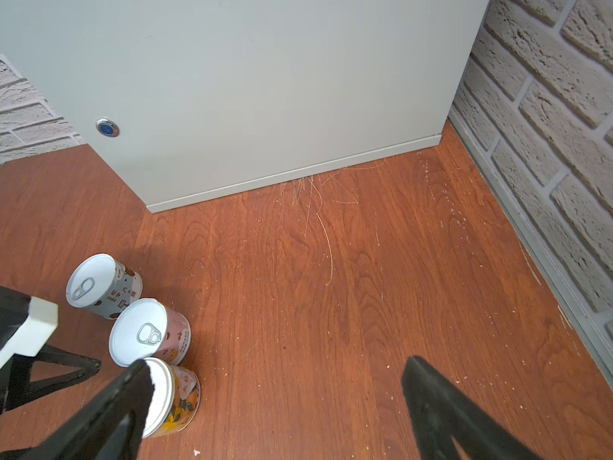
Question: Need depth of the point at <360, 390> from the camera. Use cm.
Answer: 30.1

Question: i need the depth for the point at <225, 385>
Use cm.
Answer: 31.2

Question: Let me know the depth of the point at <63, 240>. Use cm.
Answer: 45.8

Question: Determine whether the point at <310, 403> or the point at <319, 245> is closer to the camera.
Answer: point at <310, 403>

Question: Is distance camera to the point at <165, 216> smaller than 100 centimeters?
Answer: yes

